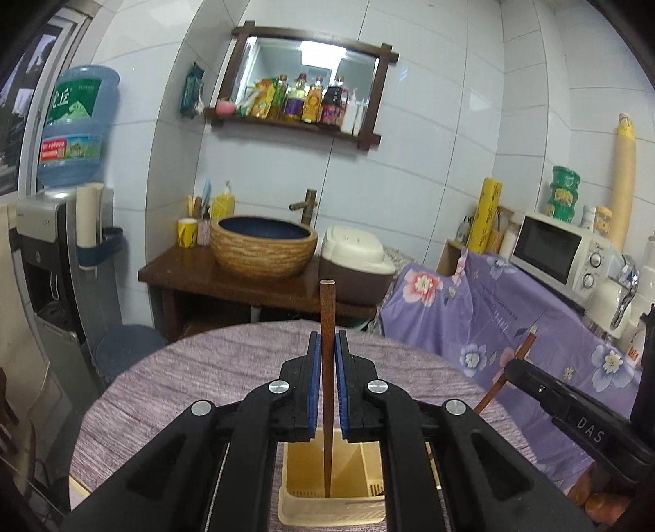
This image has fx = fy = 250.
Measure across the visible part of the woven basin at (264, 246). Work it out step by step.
Physical span ~ 34.3 cm
Edge pixels: (209, 242), (313, 255)
Span in pixels = sqrt((313 - 209)**2 + (255 - 242)**2) = 105 px
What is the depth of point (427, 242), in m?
1.220
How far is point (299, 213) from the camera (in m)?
1.094
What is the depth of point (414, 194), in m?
1.115
